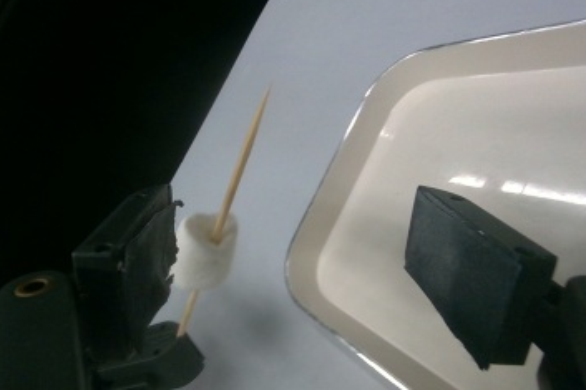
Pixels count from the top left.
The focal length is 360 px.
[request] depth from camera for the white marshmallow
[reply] about 0.127 m
